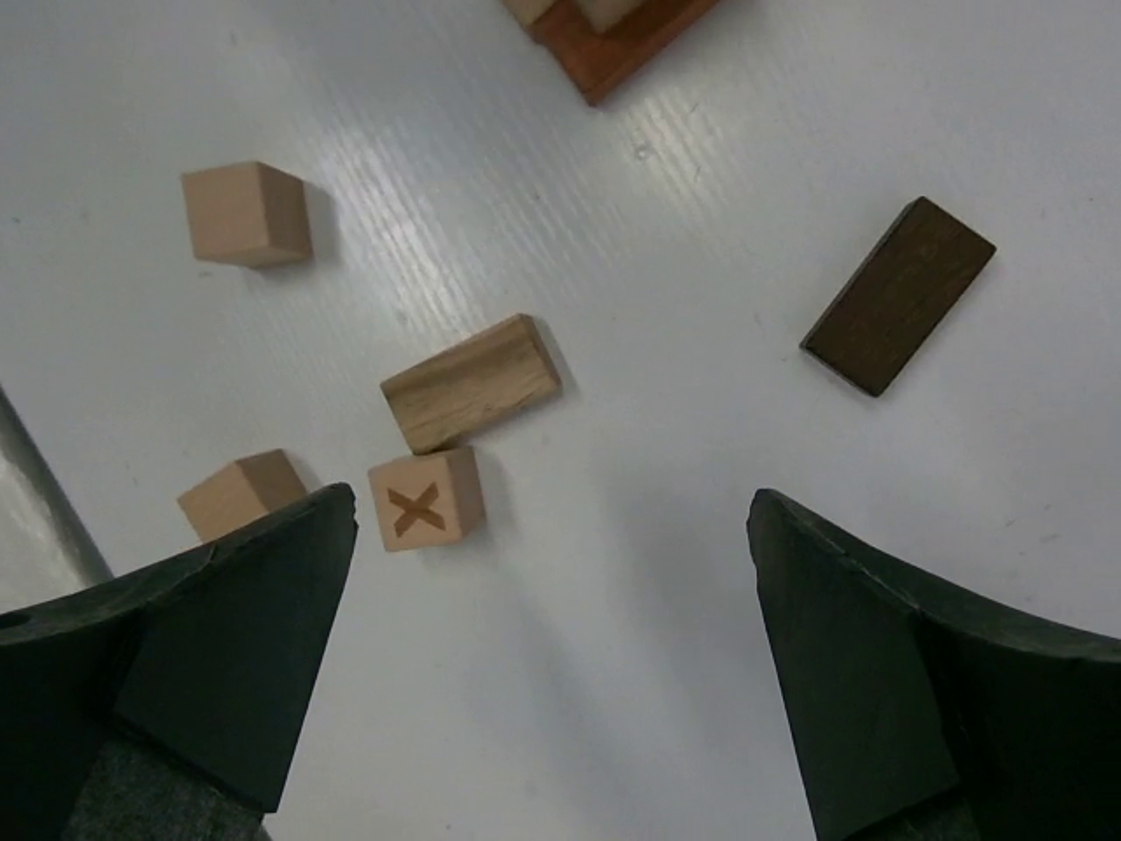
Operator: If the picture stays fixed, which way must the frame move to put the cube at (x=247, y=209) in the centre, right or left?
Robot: left
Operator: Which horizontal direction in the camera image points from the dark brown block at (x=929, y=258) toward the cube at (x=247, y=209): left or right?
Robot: left
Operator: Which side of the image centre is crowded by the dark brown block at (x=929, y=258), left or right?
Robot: right
